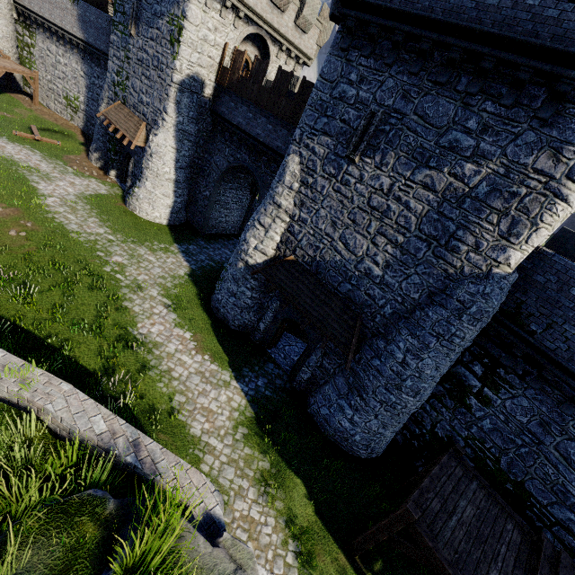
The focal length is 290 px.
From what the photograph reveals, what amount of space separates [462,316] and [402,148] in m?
6.00

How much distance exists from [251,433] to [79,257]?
1257cm

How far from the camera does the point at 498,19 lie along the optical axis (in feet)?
24.9

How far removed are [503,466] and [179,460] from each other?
38.6 ft

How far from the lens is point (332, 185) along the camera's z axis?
11.8 metres

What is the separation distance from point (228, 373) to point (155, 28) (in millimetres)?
21032

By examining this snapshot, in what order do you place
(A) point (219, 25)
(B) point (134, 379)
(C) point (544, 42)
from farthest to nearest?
(A) point (219, 25)
(B) point (134, 379)
(C) point (544, 42)

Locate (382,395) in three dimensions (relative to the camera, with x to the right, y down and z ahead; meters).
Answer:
(3.57, 4.07, 10.82)

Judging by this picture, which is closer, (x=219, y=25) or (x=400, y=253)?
(x=400, y=253)

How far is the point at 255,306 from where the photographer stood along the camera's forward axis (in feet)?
50.5

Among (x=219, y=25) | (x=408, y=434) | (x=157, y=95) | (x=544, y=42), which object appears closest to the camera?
(x=544, y=42)

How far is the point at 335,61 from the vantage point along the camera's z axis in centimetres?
1097

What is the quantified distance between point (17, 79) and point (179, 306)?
1341 inches

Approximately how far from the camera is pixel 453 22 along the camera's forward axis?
321 inches

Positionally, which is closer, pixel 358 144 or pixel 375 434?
pixel 358 144

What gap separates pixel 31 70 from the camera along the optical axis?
29.3 m

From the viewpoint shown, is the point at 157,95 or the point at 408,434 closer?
the point at 408,434

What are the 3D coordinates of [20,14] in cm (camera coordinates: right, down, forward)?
(-2576, -2627, 2770)

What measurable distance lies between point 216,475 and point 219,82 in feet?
70.3

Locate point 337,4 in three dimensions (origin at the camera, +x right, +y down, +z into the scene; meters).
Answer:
(1.76, -10.02, 10.16)

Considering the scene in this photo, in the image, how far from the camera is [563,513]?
369 inches

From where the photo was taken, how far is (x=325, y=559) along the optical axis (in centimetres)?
877

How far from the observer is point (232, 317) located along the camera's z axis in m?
15.6
